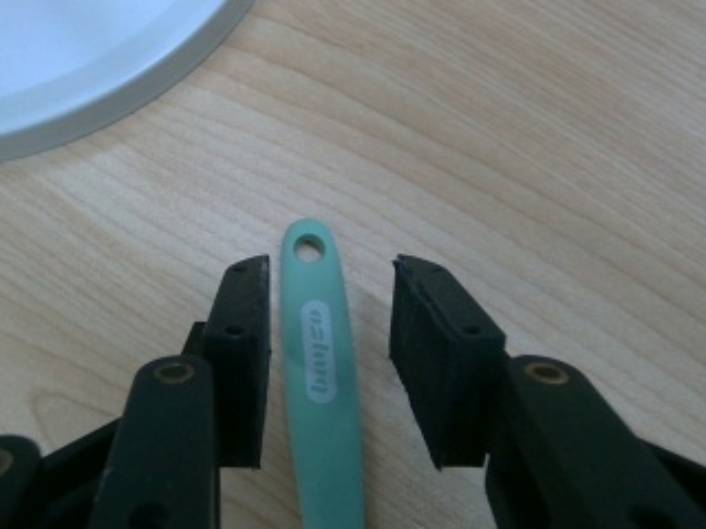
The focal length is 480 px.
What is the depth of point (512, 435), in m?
0.066
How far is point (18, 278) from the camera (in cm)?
13.0
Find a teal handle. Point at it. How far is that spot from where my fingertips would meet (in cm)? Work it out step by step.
Where the fingertips would meet: pixel (330, 292), depth ~ 11.2 cm
Teal handle: pixel (323, 417), depth ~ 11.4 cm
Forward = object depth - fingertip depth = 11.4 - 11.2 = 0.2 cm
Right of the fingertips ~ -0.2 cm
Down from the fingertips ~ 3.0 cm
Distance = sqrt(forward**2 + right**2 + down**2) = sqrt(0.2**2 + (-0.2)**2 + 3.0**2) = 3.0 cm
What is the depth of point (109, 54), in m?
0.134
